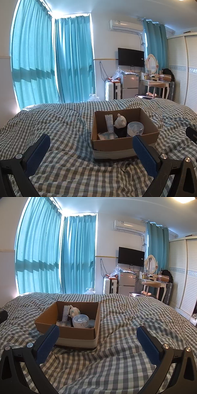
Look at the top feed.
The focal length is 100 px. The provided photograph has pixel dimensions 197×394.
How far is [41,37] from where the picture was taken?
1.263m

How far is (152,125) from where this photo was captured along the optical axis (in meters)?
0.309

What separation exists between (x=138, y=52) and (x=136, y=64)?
1.071 ft

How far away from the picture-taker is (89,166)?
235 millimetres

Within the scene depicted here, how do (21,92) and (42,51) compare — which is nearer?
(21,92)

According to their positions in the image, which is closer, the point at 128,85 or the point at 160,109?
the point at 160,109

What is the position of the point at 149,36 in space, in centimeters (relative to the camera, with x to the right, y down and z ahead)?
(142.1, -172.5, 213.2)

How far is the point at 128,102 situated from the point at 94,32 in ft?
7.000

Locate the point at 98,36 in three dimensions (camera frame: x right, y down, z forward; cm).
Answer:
(2.0, -149.4, 210.0)

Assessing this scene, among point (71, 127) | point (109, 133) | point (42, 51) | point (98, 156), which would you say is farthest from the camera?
point (42, 51)

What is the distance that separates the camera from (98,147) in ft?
0.863

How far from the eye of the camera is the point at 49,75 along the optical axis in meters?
1.741

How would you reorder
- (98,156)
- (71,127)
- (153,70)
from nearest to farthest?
(98,156) → (71,127) → (153,70)

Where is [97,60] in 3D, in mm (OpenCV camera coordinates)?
(-7, -911, 2264)

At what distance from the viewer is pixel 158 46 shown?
2223 millimetres

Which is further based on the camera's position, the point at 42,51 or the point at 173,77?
the point at 173,77

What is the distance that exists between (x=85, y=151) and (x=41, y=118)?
0.967ft

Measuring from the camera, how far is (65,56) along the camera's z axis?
2.190 metres

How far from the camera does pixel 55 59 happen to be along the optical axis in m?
2.091

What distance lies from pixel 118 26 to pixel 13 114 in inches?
101.90

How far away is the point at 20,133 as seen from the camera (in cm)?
37.9

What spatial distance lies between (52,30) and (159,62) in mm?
2879

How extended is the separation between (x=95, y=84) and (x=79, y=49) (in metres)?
0.979
